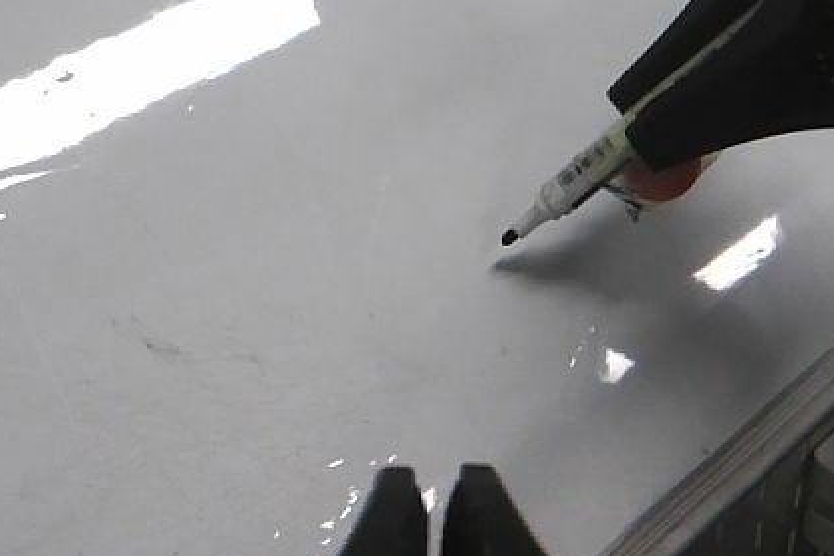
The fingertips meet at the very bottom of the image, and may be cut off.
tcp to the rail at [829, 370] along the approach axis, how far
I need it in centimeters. 27.5 cm
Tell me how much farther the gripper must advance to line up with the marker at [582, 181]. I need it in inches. 9.3 in
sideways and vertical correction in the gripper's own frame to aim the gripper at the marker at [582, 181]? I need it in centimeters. right 5.6 cm; down 2.4 cm
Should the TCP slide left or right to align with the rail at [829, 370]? right
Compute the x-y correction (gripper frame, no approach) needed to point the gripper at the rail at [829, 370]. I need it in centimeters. right 17.2 cm; down 11.9 cm
